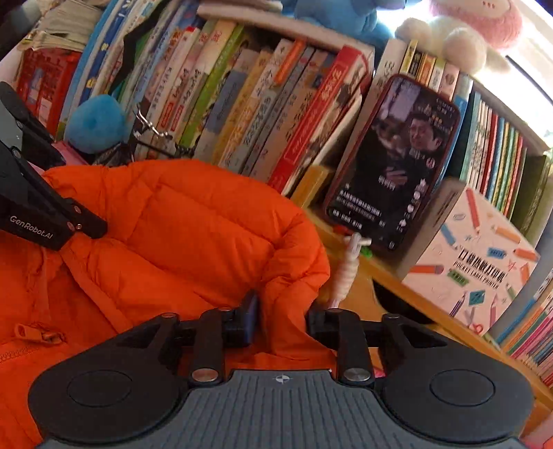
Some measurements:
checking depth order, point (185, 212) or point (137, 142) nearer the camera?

Point (185, 212)

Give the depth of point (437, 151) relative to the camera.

188 mm

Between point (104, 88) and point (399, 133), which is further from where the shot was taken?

Point (104, 88)

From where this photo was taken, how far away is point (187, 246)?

155 mm

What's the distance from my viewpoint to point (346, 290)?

178 mm

